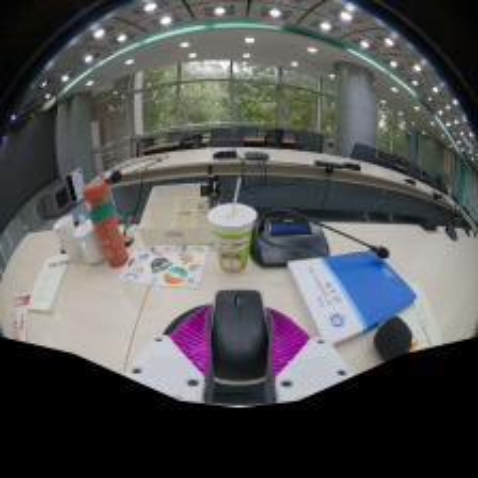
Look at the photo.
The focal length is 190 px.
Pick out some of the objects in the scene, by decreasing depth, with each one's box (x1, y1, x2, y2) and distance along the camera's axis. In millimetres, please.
1. beige storage box: [139, 184, 213, 245]; 499 mm
2. sticker sheet: [120, 245, 209, 288]; 425 mm
3. black conference microphone: [107, 171, 122, 184]; 396 mm
4. black conference microphone: [258, 209, 391, 258]; 376 mm
5. white ceramic mug: [75, 216, 105, 265]; 352 mm
6. red thermos bottle: [83, 179, 128, 267]; 329 mm
7. paper cup with straw: [207, 177, 256, 273]; 324 mm
8. blue and white book: [288, 252, 416, 344]; 311 mm

